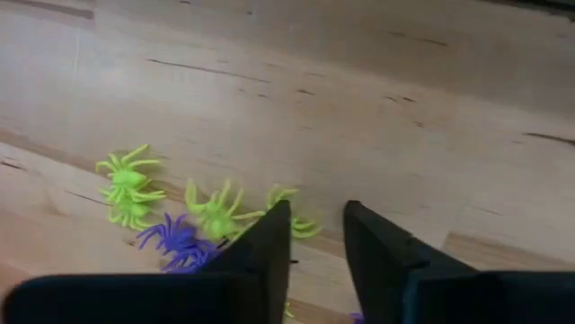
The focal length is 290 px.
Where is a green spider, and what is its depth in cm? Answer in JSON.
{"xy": [130, 181], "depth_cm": 12.3}
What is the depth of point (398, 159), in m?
0.09
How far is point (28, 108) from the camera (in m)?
0.13
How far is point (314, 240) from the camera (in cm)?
11.4
